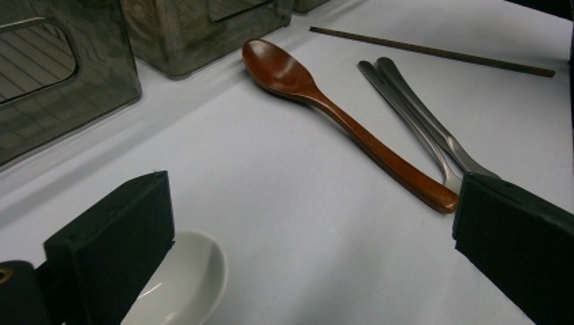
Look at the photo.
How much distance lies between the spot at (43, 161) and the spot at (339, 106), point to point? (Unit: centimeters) 18.2 centimeters
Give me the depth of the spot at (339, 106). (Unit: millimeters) 216 millimeters
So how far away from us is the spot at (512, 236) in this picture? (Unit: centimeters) 6.6 centimeters
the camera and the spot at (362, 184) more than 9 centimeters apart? Yes
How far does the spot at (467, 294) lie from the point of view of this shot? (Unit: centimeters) 13.5 centimeters
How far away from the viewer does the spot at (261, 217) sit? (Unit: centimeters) 14.8 centimeters
